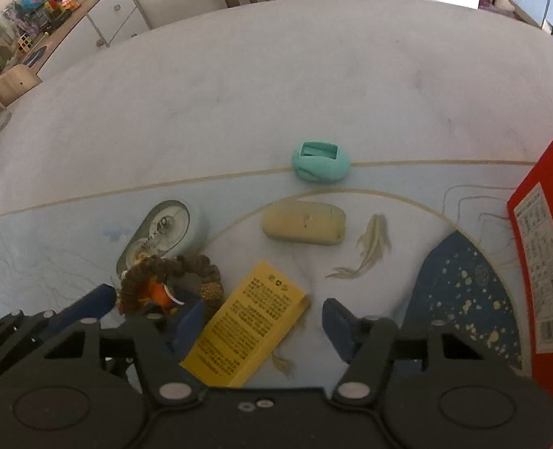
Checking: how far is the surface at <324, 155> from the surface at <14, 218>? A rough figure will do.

That's roughly 0.36 metres.

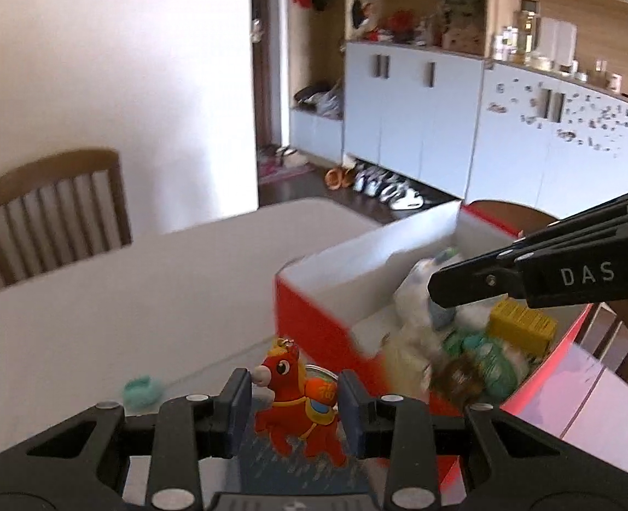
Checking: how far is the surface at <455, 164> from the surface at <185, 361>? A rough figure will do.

That's roughly 2.06 metres.

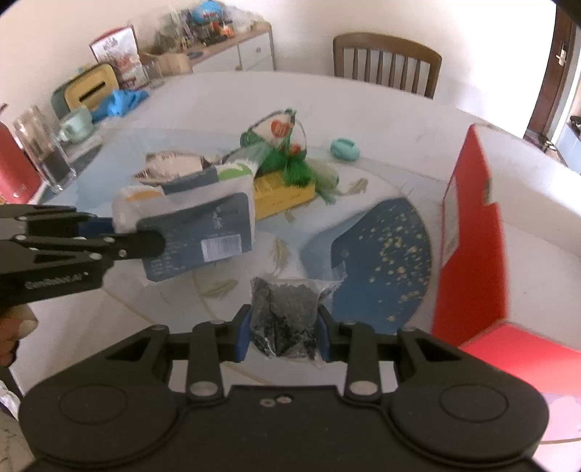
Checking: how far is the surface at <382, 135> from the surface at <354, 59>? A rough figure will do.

That's roughly 0.84 metres.

